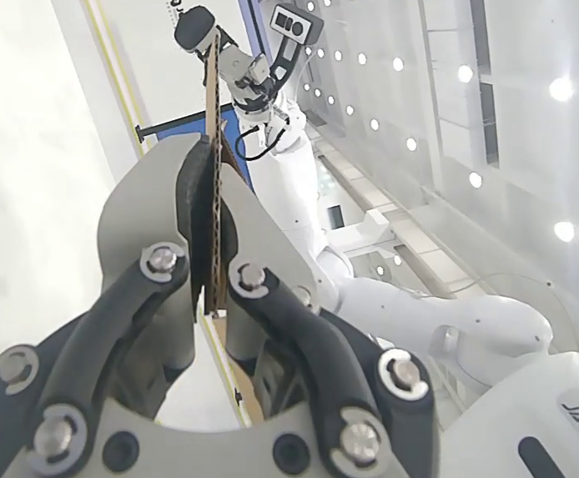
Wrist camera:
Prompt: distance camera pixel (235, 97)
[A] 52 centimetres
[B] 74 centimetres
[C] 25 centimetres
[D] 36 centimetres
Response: A

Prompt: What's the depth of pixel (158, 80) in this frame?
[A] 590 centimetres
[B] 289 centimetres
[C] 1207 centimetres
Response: B

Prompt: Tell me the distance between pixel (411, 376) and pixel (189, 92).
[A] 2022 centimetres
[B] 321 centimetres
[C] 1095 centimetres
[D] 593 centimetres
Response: B

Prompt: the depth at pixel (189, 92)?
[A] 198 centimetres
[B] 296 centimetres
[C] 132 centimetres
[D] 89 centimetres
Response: B

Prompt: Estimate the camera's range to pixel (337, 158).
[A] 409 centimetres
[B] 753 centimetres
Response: B

